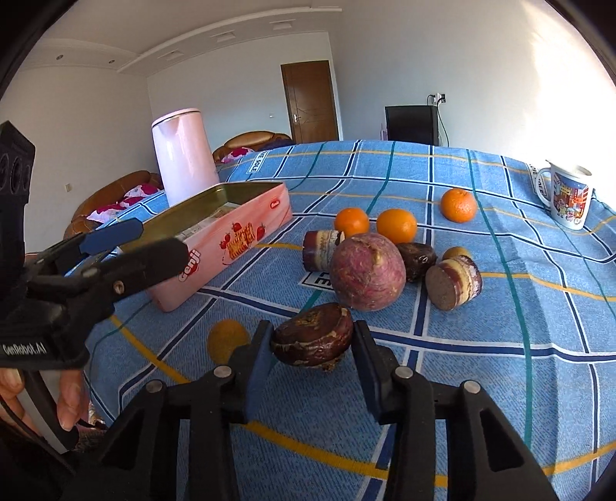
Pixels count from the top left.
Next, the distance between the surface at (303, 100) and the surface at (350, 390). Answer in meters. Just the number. 4.632
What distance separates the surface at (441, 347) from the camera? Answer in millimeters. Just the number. 120
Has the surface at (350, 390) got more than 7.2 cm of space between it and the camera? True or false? true
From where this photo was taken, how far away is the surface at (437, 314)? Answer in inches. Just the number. 5.6
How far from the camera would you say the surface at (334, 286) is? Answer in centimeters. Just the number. 14.8
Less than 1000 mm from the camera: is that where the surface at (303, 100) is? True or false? false
